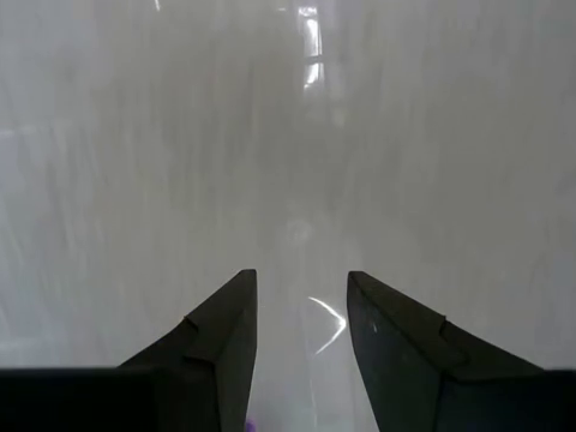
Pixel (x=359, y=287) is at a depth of 9.4 cm.
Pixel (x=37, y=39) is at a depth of 13.0 cm.
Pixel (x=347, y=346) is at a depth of 18.1 cm.
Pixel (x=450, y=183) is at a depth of 15.9 cm.
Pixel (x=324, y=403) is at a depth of 19.1 cm.
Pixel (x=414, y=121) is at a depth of 15.0 cm.
